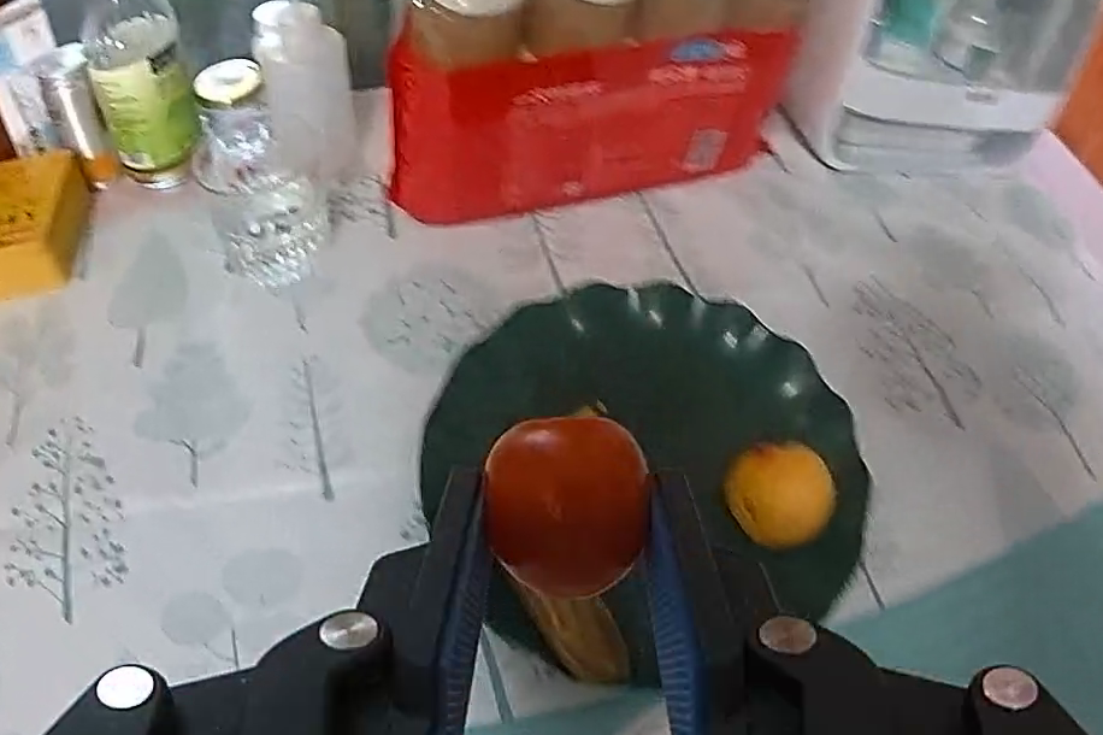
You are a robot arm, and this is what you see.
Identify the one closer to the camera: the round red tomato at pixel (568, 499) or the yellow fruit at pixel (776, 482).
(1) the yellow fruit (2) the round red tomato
2
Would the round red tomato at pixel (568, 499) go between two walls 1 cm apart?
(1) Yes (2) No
2
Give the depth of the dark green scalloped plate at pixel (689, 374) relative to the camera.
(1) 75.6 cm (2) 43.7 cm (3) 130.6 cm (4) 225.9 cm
2
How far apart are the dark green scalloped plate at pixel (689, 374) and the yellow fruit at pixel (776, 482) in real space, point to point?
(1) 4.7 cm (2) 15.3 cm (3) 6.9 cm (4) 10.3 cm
4
